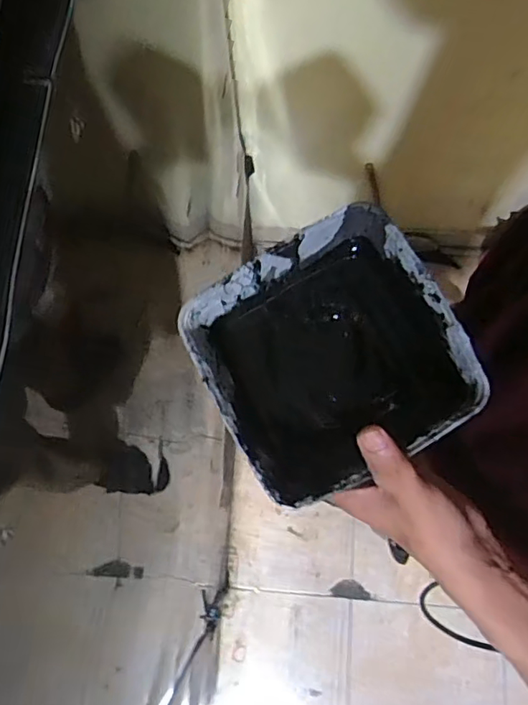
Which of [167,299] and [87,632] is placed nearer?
[87,632]

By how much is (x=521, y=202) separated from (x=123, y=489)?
127.6cm

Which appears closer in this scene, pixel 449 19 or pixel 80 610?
pixel 449 19

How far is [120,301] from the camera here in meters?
1.553

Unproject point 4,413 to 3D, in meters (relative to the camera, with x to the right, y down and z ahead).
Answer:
(-0.675, 0.160, 1.439)

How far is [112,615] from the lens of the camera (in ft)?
4.408

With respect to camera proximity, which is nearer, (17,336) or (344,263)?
(344,263)

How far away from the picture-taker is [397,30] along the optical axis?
942mm

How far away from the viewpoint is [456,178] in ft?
4.423

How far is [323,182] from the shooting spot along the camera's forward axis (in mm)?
1380

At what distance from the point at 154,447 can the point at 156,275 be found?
49.1cm

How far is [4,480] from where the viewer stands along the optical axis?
4.463ft

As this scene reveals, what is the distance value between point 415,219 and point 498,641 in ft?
4.192

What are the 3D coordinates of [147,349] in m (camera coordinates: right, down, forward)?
(-0.342, -0.009, 1.623)

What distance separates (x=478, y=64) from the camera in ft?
3.299

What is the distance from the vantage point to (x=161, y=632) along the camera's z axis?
55.28 inches

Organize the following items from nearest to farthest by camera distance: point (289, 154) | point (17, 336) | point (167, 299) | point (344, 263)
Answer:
point (344, 263), point (289, 154), point (17, 336), point (167, 299)

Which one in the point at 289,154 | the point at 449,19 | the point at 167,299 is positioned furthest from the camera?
the point at 167,299

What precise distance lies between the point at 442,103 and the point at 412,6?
0.257 m

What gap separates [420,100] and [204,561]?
1.232 m

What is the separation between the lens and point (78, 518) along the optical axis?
54.92 inches

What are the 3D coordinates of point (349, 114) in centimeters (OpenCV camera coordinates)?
(17.9, -49.6, 115.4)

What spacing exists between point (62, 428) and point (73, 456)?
8.2 centimetres
